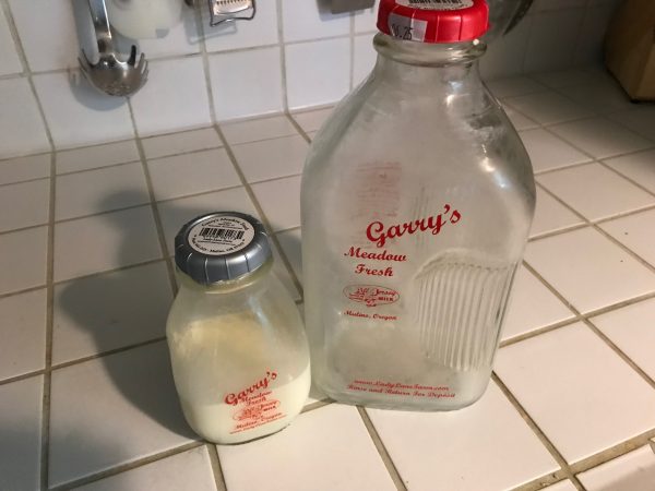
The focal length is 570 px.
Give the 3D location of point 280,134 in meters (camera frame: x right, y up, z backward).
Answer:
(-0.07, 0.15, -0.78)

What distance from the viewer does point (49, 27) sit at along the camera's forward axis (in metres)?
0.68

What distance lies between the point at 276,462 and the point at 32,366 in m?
0.22

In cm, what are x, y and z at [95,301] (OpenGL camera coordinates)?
(-21, -5, -51)

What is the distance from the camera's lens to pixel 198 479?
0.37 m

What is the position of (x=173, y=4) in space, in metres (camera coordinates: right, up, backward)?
(-0.18, 0.28, -0.67)

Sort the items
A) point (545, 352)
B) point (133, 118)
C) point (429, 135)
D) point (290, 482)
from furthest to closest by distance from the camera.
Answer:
point (133, 118) → point (545, 352) → point (290, 482) → point (429, 135)

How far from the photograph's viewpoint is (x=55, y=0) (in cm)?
66

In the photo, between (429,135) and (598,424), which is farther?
(598,424)

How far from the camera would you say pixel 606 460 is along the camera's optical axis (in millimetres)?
382

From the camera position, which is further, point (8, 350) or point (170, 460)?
point (8, 350)

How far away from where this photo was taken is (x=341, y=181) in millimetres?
331

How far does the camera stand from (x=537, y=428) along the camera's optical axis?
40 centimetres

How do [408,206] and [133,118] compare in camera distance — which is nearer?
[408,206]

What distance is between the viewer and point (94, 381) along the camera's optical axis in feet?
1.43

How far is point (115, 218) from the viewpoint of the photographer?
2.04 feet

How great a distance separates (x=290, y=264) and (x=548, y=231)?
0.27 m

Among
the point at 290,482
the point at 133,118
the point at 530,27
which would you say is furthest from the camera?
the point at 530,27

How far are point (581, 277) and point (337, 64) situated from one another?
0.47m

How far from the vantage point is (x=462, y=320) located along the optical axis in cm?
37

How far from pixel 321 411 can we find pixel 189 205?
315mm

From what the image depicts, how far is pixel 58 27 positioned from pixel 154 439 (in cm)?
53

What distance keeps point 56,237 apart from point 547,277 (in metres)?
0.50
